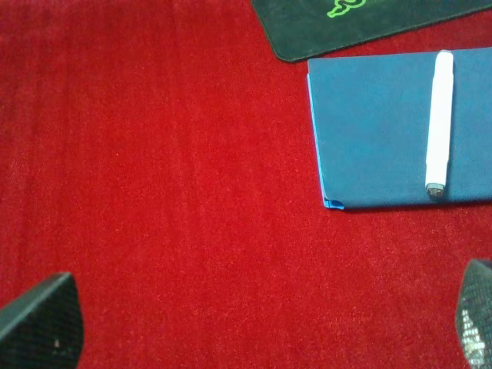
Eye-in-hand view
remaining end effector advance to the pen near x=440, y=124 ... 28.5cm
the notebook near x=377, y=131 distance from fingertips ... 31.1cm
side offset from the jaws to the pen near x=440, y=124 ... right by 15.9cm
